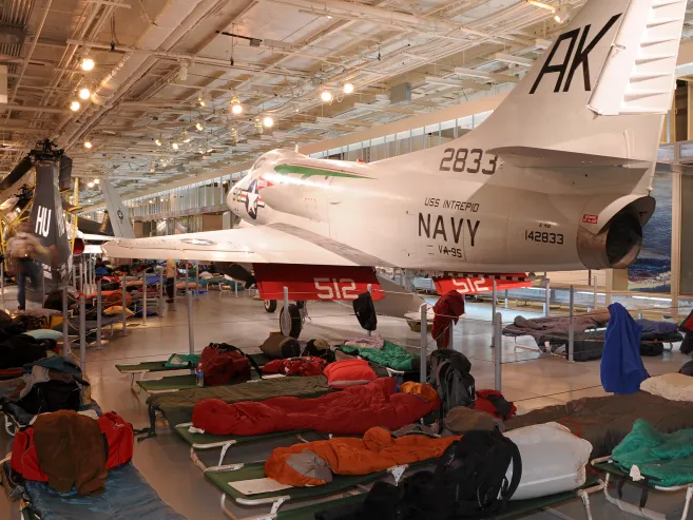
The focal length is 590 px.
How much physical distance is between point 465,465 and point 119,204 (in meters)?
16.9

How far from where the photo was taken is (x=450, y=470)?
3244 millimetres

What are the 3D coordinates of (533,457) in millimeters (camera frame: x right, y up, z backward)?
(1110, -1173, -3500)

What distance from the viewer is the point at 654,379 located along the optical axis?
5.09m

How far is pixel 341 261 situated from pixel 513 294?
8.94 metres

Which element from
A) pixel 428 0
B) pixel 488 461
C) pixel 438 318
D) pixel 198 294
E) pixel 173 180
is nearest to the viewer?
pixel 488 461

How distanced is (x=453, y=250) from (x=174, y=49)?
9.16 metres

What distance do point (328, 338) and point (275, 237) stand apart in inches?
78.1

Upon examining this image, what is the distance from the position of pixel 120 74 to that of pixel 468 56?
769cm

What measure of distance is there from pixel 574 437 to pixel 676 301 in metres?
8.72

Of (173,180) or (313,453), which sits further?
(173,180)

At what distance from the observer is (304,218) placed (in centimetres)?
974

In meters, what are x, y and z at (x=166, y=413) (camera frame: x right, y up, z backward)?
(-1.52, -1.30, -5.00)

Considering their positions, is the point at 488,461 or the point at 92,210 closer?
the point at 488,461

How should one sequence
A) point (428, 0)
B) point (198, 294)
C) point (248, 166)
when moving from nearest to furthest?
point (428, 0) → point (198, 294) → point (248, 166)

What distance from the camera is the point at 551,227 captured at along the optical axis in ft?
19.0

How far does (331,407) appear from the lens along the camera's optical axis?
16.0 feet

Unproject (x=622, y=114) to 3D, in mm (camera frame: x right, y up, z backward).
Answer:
(2277, 1199, -4843)

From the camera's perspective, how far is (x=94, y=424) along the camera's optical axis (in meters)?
3.84

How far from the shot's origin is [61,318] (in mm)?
8882

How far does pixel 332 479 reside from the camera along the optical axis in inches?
142

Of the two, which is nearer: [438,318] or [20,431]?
[20,431]

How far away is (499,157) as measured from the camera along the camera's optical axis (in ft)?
20.7
